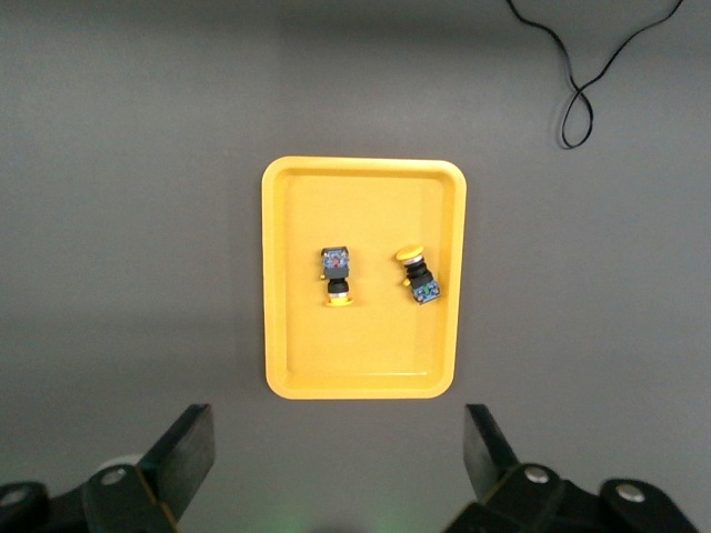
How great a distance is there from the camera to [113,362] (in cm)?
61.6

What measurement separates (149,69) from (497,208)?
0.493m

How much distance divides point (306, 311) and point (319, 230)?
0.385 ft

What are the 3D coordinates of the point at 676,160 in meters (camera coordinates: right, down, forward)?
(0.445, -0.151, 0.597)

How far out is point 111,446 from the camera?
64.1 centimetres

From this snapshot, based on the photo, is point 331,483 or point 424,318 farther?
point 331,483

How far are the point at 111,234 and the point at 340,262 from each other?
0.315 m

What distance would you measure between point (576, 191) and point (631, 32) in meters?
0.214

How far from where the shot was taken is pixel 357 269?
1.983 ft

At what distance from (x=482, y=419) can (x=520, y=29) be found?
578 millimetres

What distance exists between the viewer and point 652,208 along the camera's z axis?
60.9 centimetres

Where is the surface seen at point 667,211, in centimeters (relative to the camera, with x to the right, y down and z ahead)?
(44.2, -8.1, 61.1)

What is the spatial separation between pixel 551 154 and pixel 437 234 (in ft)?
0.626

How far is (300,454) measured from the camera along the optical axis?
2.159 feet

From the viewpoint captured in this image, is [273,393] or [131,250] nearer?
[131,250]

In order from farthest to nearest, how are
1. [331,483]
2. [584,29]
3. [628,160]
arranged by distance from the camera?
1. [331,483]
2. [628,160]
3. [584,29]

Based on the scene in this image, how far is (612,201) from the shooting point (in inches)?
23.78

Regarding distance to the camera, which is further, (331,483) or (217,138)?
(331,483)

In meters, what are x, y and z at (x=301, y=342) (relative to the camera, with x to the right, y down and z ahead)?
(-0.082, 0.108, 0.621)

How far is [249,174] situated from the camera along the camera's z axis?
0.574 metres

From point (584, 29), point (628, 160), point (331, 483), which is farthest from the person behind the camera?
point (331, 483)

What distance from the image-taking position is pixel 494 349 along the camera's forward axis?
2.098ft

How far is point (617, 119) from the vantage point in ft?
1.911
